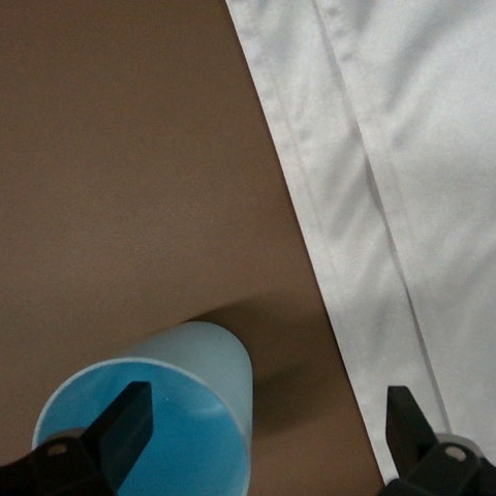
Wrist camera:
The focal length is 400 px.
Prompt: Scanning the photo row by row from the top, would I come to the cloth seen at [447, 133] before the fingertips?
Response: yes

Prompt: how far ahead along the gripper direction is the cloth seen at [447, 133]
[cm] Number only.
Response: 4.9

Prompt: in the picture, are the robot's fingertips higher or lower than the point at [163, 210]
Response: lower

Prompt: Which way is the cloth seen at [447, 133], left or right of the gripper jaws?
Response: right

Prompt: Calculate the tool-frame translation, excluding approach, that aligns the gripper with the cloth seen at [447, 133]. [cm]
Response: right: 8.7; up: 11.9

